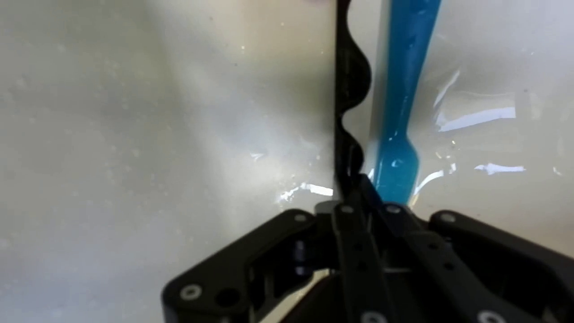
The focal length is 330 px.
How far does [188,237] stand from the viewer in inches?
6.26

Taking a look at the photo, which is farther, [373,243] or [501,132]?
[501,132]

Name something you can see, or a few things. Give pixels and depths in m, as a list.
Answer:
- blue utensil (401, 85): 0.162 m

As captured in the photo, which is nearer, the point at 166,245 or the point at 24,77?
the point at 24,77

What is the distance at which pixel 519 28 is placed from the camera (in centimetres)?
14.8

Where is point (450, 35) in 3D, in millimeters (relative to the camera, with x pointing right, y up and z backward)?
(74, 59, -152)

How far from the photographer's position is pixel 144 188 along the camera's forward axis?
0.441ft

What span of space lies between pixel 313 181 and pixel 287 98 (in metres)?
0.052

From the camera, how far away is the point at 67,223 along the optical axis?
10.5 cm

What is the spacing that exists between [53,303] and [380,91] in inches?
6.14

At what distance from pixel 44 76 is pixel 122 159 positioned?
0.037 metres

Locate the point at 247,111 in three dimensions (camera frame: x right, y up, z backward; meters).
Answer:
(-0.023, 0.027, -0.177)

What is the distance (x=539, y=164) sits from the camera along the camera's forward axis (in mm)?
174

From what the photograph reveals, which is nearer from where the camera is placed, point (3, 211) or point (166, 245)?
point (3, 211)

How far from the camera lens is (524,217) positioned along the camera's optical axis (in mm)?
189

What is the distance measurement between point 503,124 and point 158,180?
0.555 ft

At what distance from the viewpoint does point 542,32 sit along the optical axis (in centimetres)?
14.7

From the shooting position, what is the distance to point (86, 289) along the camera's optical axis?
11.1 cm
